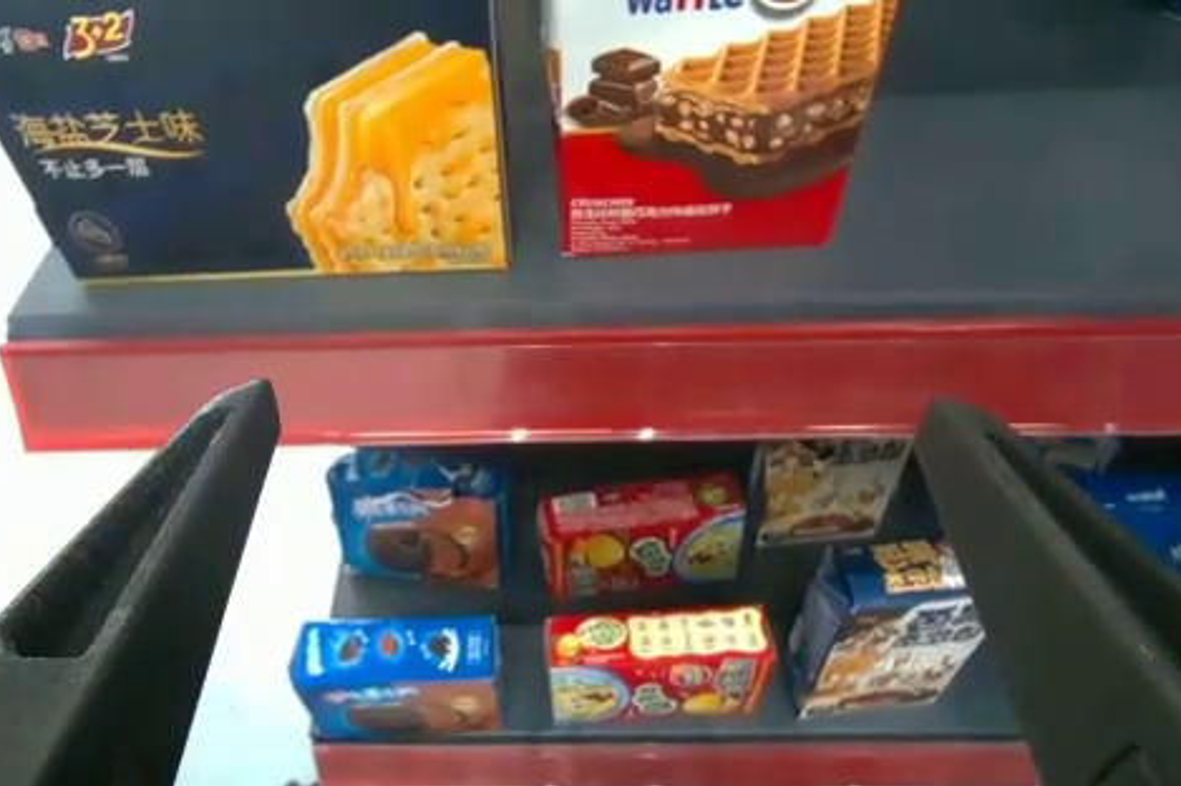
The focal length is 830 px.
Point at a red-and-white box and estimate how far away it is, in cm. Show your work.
Pixel: (713, 89)
Edges: (560, 128), (859, 128)
Size in the image = 859 − 560 = 299 px
Real size ≈ 8.8 cm
Distance from the camera = focal length × real size ÷ size in the image = 830 × 8.8 ÷ 299 = 24.4 cm
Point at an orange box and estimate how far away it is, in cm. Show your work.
Pixel: (645, 663)
Edges: (551, 670), (774, 657)
Size in the image = √((774 − 551)² + (670 − 657)²) = 223 px
Real size ≈ 14.5 cm
Distance from the camera = focal length × real size ÷ size in the image = 830 × 14.5 ÷ 223 = 54.0 cm
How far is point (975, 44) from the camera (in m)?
0.371
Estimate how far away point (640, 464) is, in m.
0.611
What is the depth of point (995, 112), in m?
0.334
